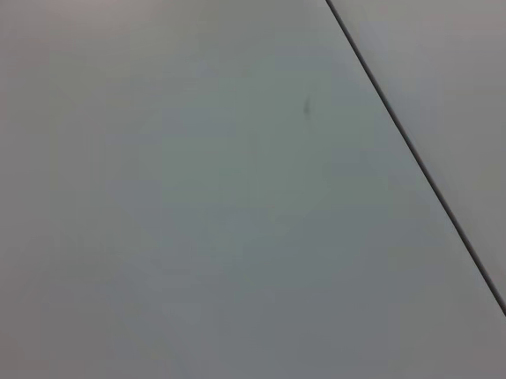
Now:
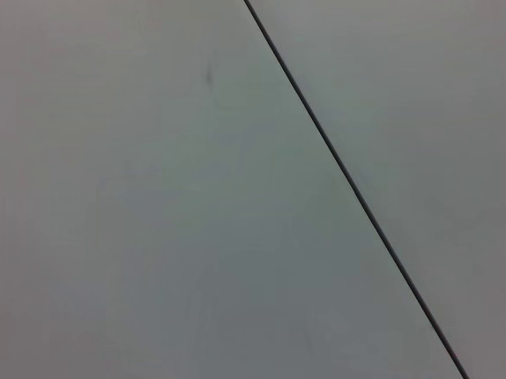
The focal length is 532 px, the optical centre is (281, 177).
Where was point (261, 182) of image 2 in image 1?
[359, 216]
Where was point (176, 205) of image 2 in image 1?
[270, 235]
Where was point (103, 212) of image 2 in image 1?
[197, 237]
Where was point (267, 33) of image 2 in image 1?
[368, 66]
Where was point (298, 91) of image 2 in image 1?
[400, 125]
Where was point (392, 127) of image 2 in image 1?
[503, 167]
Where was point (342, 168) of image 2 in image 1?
[447, 208]
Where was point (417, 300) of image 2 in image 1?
out of view
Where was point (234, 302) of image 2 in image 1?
[328, 342]
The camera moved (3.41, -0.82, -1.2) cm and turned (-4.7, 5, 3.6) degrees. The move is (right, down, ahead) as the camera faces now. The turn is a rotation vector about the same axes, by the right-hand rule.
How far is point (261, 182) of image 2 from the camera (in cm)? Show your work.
Same point in image 1: (359, 216)
Lens distortion: small
With the camera's turn undone = (359, 216) rotated by (4.7, -5, -3.6) degrees = (313, 169)
Shift in x = 313 - 261 = 52 px
Pixels from centre = 313 - 281 = 32 px
Depth = (focal length * move right - pixels from centre * move ahead) / shift = (532 * 3.41 - 32 * (-1.2)) / 52 = (1814.12 - (-38.4)) / 52 = 1852.52 / 52 = 35.6 cm
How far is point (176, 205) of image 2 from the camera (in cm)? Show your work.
Same point in image 1: (270, 235)
Lens distortion: small
With the camera's turn undone = (270, 235) rotated by (4.7, -5, -3.6) degrees = (226, 193)
Shift in x = 226 - 176 = 50 px
Pixels from centre = 226 - 281 = -55 px
Depth = (focal length * move right - pixels from centre * move ahead) / shift = (532 * 3.41 - (-55) * (-1.2)) / 50 = (1814.12 - 66) / 50 = 1748.12 / 50 = 35.0 cm
